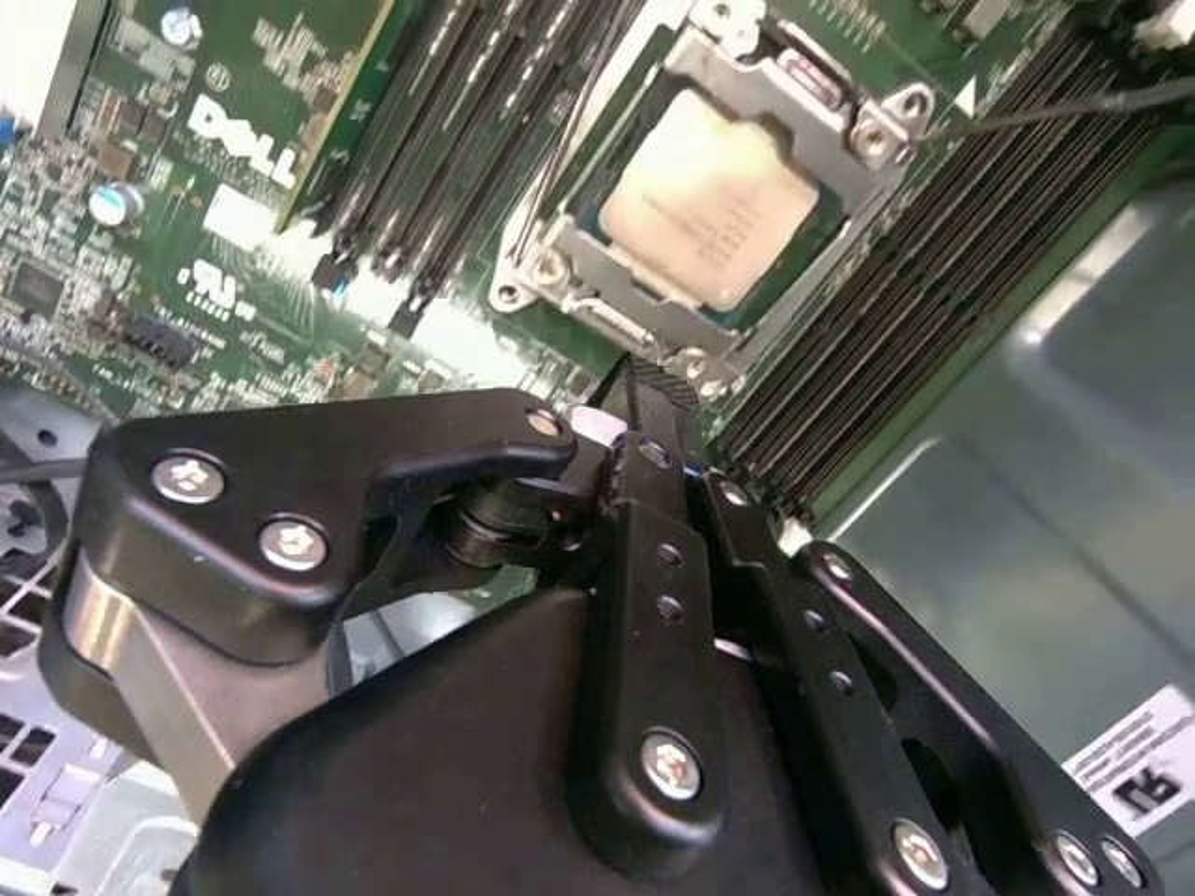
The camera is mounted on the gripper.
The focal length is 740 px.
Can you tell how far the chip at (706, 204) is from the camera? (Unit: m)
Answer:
Approx. 0.180 m.
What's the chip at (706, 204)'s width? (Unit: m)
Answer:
Approx. 0.043 m.
